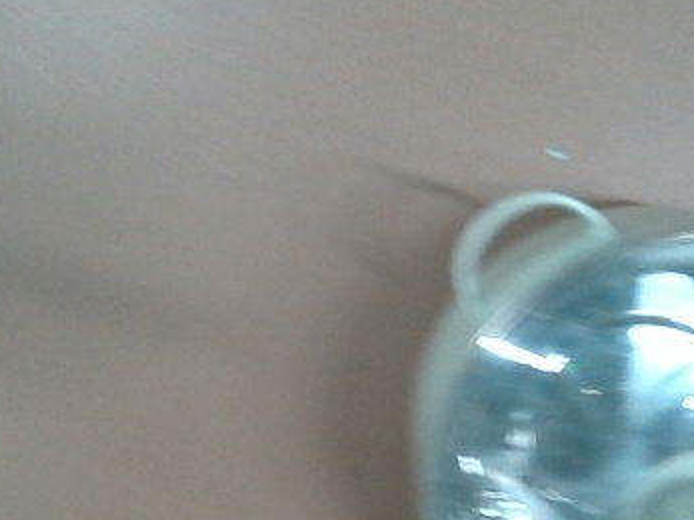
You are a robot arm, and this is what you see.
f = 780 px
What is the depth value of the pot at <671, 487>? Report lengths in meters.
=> 0.296 meters from the camera.
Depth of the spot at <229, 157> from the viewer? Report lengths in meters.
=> It's about 0.473 meters away.
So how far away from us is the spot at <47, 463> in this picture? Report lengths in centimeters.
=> Looks like 50.2 centimeters.
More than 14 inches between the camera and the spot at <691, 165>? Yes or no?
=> Yes.
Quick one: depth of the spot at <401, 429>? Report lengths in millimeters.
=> I'd estimate 478 millimeters.
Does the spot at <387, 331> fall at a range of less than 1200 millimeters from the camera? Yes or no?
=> Yes.
